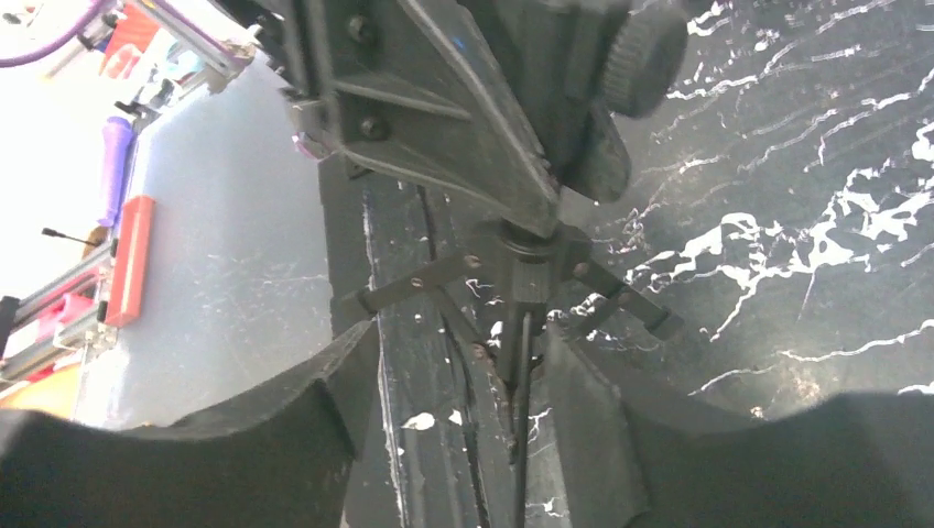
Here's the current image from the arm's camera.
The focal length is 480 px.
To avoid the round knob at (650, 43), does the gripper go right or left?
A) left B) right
A
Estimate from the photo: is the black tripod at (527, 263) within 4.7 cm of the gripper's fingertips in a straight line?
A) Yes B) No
A
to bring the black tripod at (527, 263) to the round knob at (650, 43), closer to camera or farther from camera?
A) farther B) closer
B
